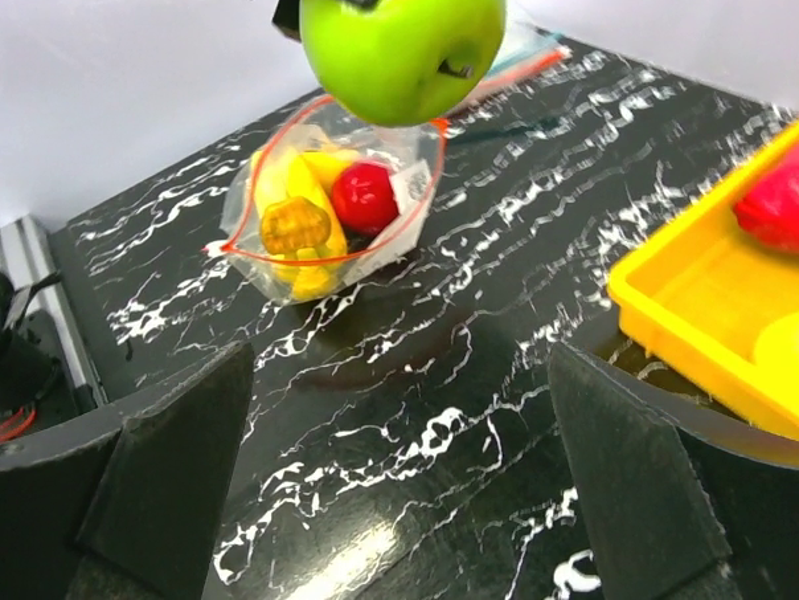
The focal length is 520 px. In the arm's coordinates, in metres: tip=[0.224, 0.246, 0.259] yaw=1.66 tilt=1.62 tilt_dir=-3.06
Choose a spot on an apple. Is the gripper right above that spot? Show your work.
Apple: pixel (380, 57)
Where the gripper would land: (467, 578)
Gap right in the image ≈ 0.002 m
Gap up in the image ≈ 0.093 m
Image right, in the arm's axes = (cos(yaw), sin(yaw)) = (cos(1.66), sin(1.66)) = (-0.089, 0.996)
Image up, in the arm's axes = (-sin(yaw), cos(yaw)) = (-0.996, -0.089)
Move = gap right × image right + gap up × image up = 0.002 × (-0.089, 0.996) + 0.093 × (-0.996, -0.089) = (-0.093, -0.006) m
Target = tip + move = (0.224, 0.246) + (-0.093, -0.006) = (0.131, 0.240) m
Distance to move = √((-0.093)² + (-0.006)²) = 0.093 m
Lined up (within 0.02 m)? 0.093 ≥ 0.02, so no
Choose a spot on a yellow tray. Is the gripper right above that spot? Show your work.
Yellow tray: pixel (700, 288)
Where the gripper would land: (467, 578)
Gap right in the image ≈ 0.214 m
Gap up in the image ≈ 0.204 m
Image right, in the arm's axes = (cos(yaw), sin(yaw)) = (cos(1.66), sin(1.66)) = (-0.089, 0.996)
Image up, in the arm's axes = (-sin(yaw), cos(yaw)) = (-0.996, -0.089)
Move = gap right × image right + gap up × image up = 0.214 × (-0.089, 0.996) + 0.204 × (-0.996, -0.089) = (-0.222, 0.195) m
Target = tip + move = (0.224, 0.246) + (-0.222, 0.195) = (0.002, 0.441) m
Distance to move = √((-0.222)² + 0.195²) = 0.295 m
Lined up (within 0.02 m)? 0.295 ≥ 0.02, so no
